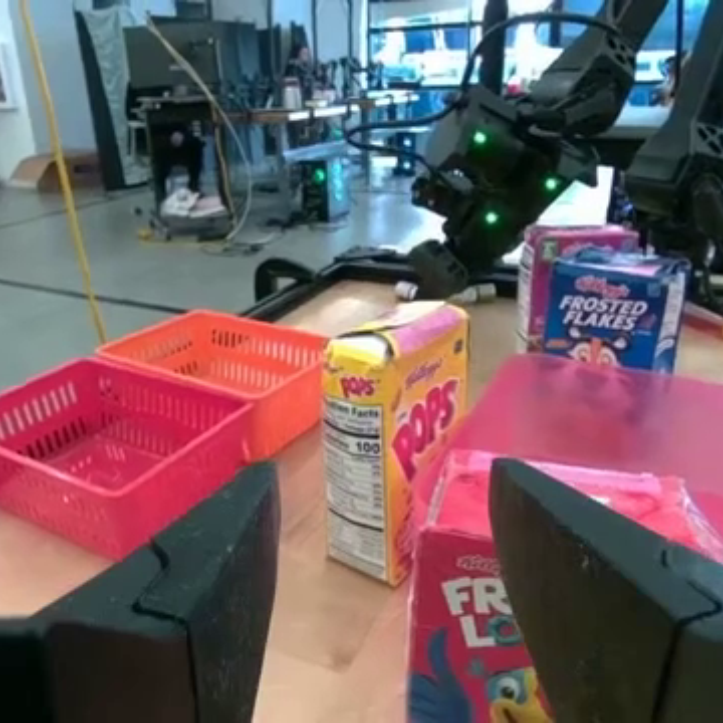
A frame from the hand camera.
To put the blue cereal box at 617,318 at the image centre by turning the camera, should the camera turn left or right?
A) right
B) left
A

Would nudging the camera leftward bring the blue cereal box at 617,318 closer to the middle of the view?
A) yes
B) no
B

